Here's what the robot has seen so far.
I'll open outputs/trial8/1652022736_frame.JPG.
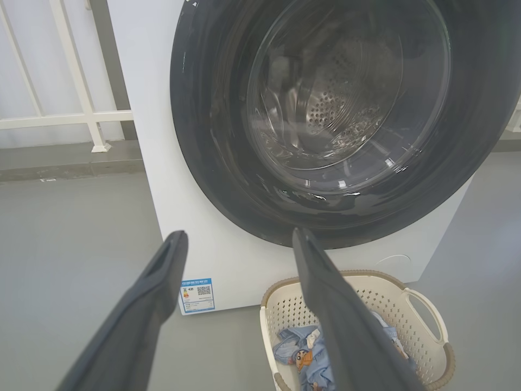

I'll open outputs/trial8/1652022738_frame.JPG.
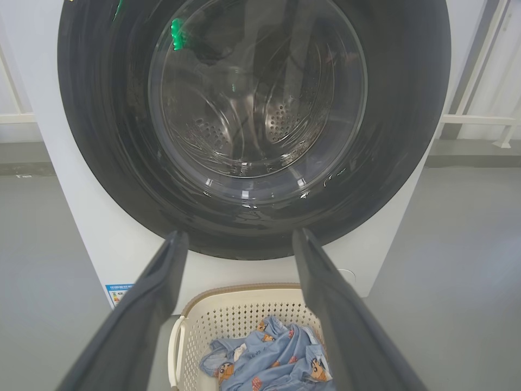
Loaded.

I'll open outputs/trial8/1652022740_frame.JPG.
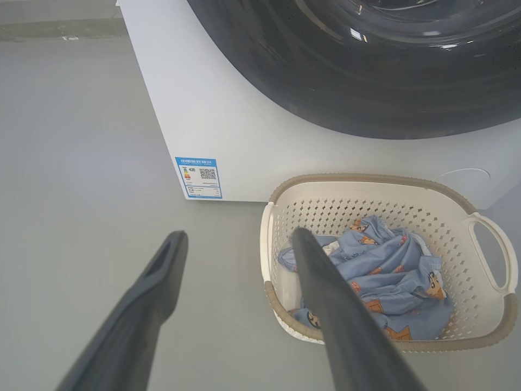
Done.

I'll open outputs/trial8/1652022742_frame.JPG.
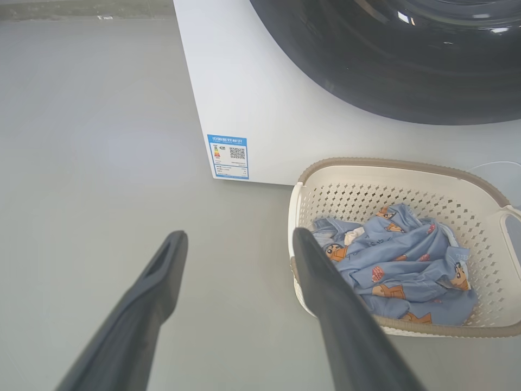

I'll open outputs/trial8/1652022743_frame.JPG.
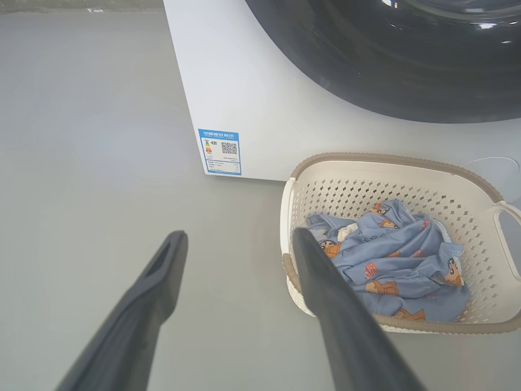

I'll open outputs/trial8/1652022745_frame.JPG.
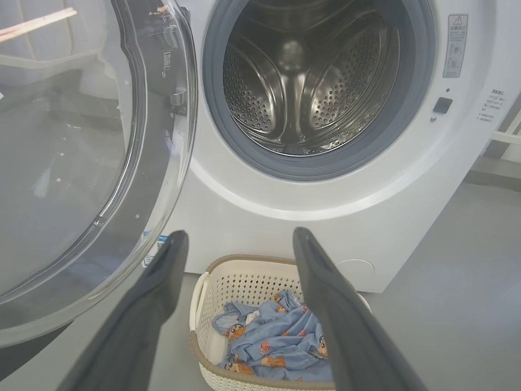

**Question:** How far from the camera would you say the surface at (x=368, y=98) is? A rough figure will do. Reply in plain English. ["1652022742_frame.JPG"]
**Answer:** Close to 0.31 m.

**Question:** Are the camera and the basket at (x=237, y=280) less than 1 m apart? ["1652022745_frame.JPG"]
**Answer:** Yes

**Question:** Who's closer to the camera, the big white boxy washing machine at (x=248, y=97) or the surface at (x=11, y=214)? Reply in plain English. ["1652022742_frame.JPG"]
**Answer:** the big white boxy washing machine at (x=248, y=97)

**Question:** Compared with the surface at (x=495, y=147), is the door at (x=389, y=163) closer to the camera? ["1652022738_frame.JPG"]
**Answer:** Yes

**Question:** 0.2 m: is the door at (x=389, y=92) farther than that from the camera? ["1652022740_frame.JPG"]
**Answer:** Yes

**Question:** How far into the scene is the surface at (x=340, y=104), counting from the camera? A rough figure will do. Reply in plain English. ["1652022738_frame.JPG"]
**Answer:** Depth: 0.40 m.

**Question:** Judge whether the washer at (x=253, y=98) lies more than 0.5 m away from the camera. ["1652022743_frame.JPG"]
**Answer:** No

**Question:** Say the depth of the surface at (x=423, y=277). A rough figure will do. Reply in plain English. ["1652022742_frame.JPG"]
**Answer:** Approximately 0.36 m.

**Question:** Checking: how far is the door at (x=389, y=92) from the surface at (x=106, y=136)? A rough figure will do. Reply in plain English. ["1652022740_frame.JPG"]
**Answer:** Approximately 0.62 m.

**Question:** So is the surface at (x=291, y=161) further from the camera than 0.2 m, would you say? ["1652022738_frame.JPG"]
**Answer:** Yes

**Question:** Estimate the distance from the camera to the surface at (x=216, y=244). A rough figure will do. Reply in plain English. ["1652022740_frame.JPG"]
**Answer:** It's 0.49 m away.

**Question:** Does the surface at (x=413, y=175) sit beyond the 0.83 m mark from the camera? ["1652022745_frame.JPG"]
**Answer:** No

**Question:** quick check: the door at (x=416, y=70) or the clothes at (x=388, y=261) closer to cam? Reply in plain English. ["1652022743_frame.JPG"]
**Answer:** The door, I think.

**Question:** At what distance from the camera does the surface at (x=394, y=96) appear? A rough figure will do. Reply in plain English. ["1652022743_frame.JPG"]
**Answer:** Somewhere near 0.30 m.

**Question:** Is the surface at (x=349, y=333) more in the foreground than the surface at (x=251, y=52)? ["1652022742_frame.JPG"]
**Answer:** Yes

